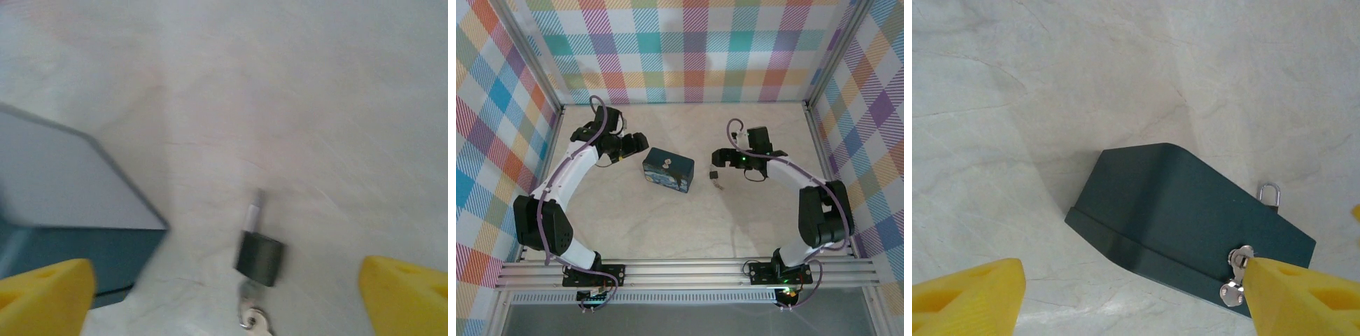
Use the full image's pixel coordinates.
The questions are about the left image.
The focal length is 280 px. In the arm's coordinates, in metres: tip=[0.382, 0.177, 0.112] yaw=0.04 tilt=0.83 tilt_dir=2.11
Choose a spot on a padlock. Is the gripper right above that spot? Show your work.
Padlock: at (260, 257)
Where the gripper would land: (298, 254)
Gap right in the picture ≈ -0.022 m
Gap up in the picture ≈ -0.001 m
Picture right, in the arm's axes = (cos(yaw), sin(yaw)) = (cos(0.04), sin(0.04)) = (0.999, 0.040)
Picture up, in the arm's axes = (-sin(yaw), cos(yaw)) = (-0.040, 0.999)
Move = gap right × picture right + gap up × picture up = -0.022 × (0.999, 0.040) + (-0.001) × (-0.040, 0.999) = (-0.022, -0.002) m
Goal = tip + move = (0.382, 0.177) + (-0.022, -0.002) = (0.360, 0.175) m
Distance to move = √((-0.022)² + (-0.002)²) = 0.022 m
Lined up (within 0.02 m)? 0.022 ≥ 0.02, so no
